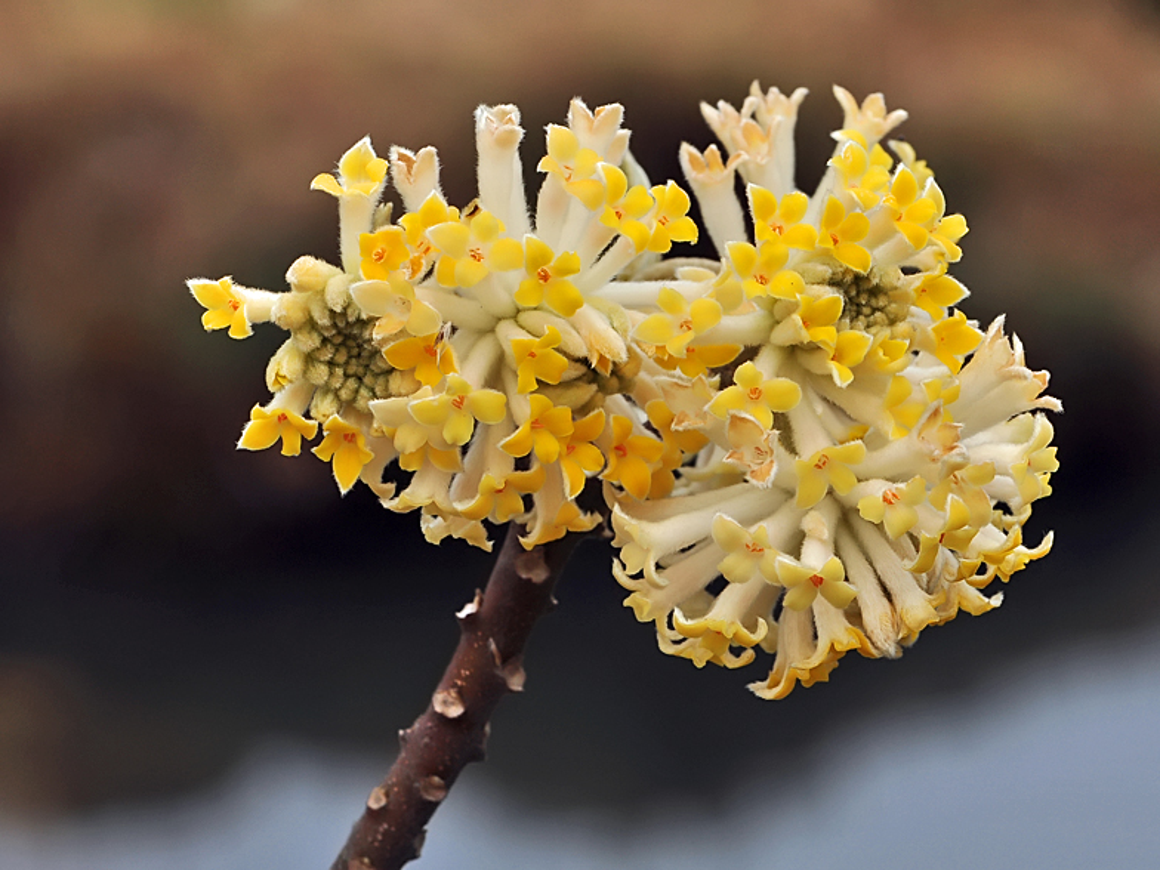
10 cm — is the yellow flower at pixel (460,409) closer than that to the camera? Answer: no
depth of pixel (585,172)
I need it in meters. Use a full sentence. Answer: From where the picture was taken, pixel (585,172) is about 0.192 m away.
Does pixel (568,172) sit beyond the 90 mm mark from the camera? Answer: yes
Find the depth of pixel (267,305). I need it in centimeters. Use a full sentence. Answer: Relative to the camera, pixel (267,305) sits at a depth of 19.3 cm.
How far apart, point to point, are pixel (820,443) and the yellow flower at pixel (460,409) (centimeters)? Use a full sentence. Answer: The distance separating pixel (820,443) and the yellow flower at pixel (460,409) is roughly 4.4 cm.
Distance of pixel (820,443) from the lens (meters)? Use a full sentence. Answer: The camera sees pixel (820,443) at a depth of 0.195 m.
